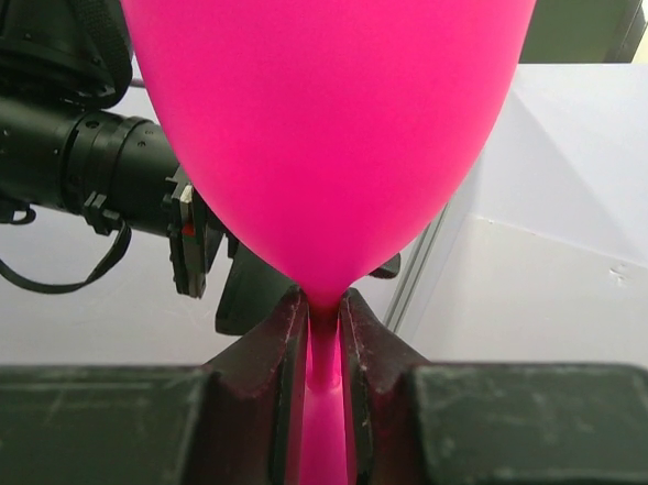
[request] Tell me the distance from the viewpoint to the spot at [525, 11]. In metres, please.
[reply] 0.075 metres
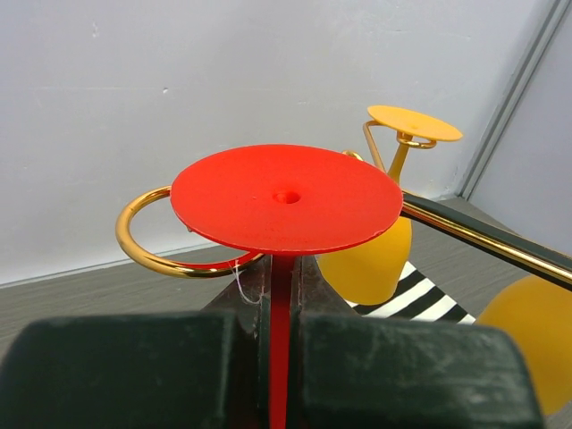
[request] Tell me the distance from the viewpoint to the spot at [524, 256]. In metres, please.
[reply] 0.151 metres
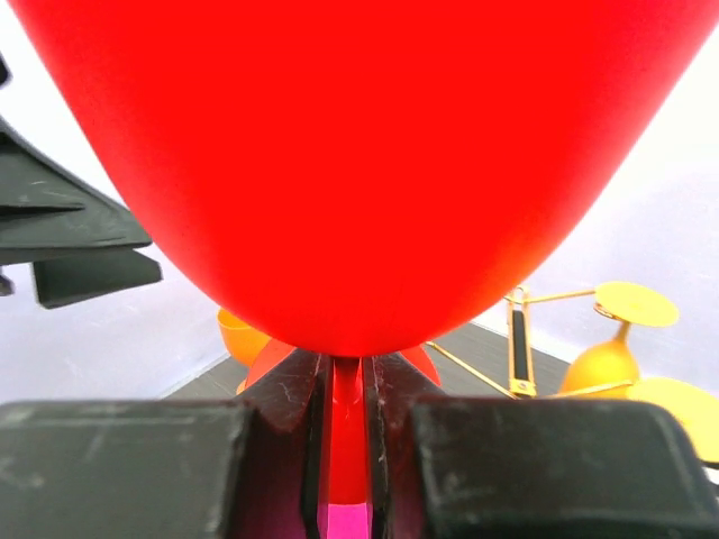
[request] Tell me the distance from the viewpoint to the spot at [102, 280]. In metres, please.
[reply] 0.299 metres
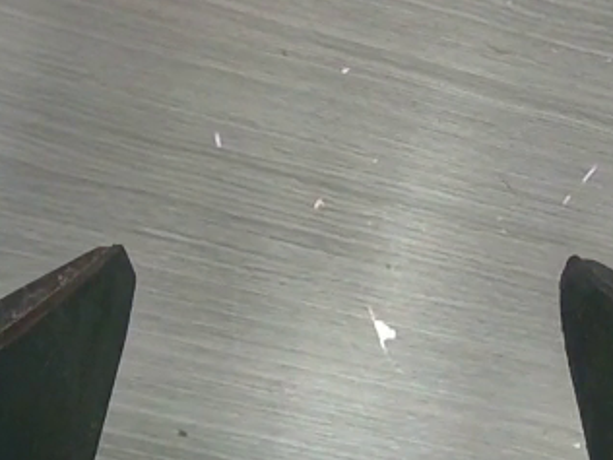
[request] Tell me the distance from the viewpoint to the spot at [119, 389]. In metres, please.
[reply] 0.370 metres
